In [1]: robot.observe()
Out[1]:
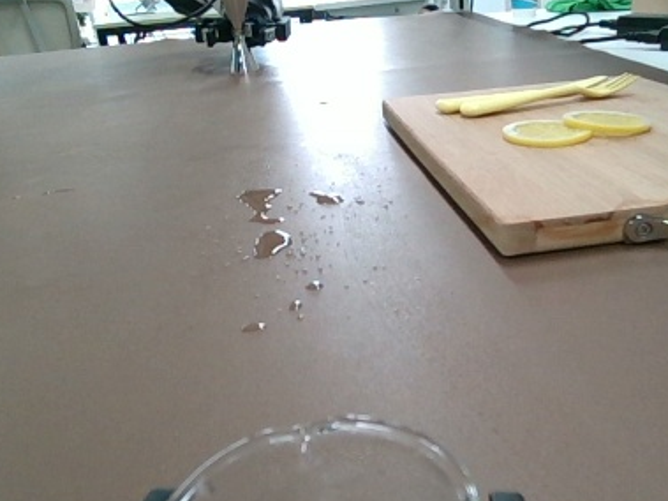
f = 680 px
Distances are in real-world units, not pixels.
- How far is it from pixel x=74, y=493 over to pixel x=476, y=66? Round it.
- 76cm
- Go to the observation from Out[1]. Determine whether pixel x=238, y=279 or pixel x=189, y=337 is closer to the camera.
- pixel x=189, y=337
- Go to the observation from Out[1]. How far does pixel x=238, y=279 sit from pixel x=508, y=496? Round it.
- 21cm
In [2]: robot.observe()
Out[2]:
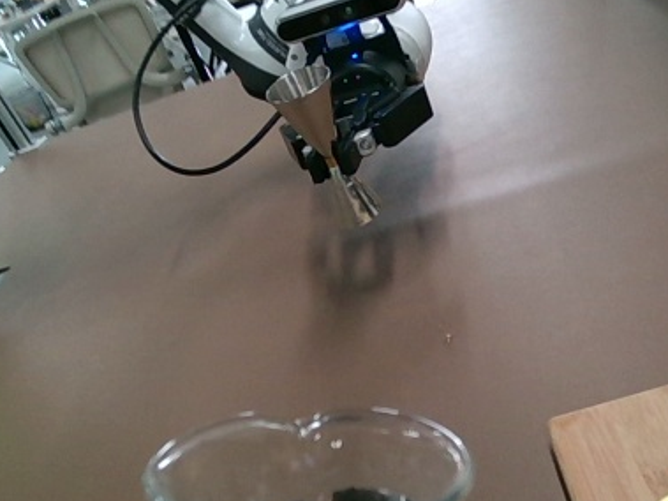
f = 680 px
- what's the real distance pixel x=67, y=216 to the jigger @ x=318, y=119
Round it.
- 64cm
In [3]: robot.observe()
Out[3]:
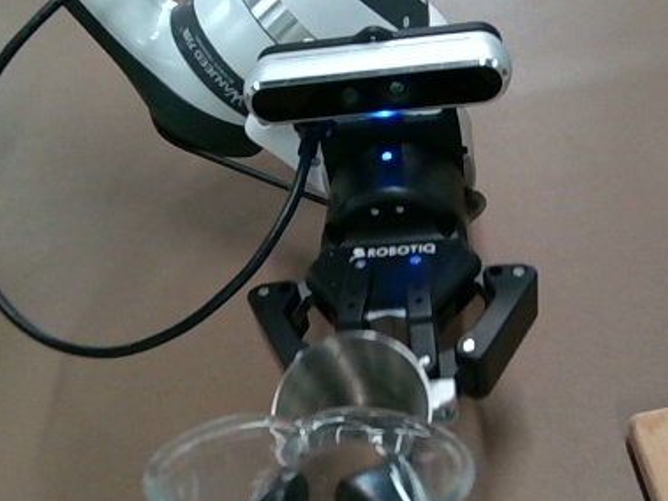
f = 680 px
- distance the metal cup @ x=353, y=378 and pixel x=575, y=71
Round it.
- 39cm
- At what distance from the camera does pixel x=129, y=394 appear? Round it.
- 44cm
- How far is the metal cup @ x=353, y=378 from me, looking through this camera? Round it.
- 24cm
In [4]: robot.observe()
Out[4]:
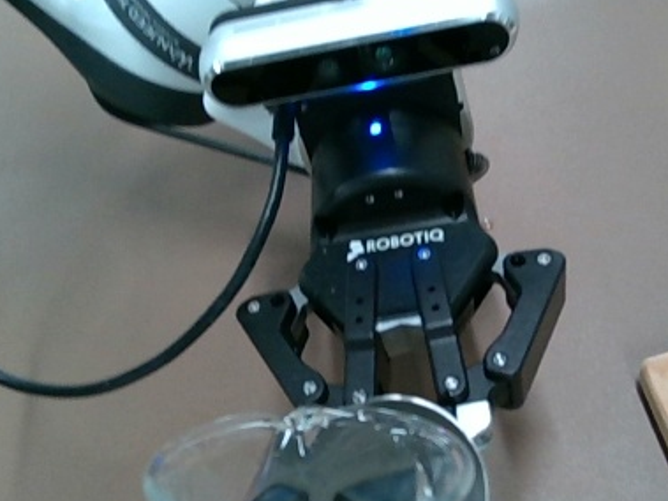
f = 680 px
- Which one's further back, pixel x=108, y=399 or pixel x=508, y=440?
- pixel x=108, y=399
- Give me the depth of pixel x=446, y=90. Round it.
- 28cm
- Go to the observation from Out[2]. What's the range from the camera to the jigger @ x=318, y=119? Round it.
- 48cm
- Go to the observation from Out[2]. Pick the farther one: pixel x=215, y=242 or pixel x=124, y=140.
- pixel x=124, y=140
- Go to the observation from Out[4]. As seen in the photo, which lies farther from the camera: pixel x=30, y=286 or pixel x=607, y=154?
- pixel x=30, y=286
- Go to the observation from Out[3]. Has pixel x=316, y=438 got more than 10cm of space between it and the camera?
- yes
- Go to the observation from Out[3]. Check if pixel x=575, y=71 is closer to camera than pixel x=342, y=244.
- no
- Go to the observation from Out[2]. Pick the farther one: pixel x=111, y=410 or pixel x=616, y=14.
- pixel x=616, y=14
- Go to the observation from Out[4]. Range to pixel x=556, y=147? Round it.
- 41cm
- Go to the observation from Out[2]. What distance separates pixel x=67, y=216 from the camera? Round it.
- 100cm
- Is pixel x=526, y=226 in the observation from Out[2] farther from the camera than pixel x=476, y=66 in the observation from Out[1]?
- no
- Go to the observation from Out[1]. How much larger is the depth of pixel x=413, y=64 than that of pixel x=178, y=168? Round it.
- 39cm
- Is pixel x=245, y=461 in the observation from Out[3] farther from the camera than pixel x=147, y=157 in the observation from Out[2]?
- no
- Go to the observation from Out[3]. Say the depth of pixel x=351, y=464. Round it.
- 13cm
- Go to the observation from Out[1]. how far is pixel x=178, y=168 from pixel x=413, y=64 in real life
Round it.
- 49cm
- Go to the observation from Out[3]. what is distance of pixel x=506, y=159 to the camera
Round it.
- 48cm
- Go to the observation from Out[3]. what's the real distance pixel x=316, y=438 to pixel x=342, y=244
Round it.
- 16cm
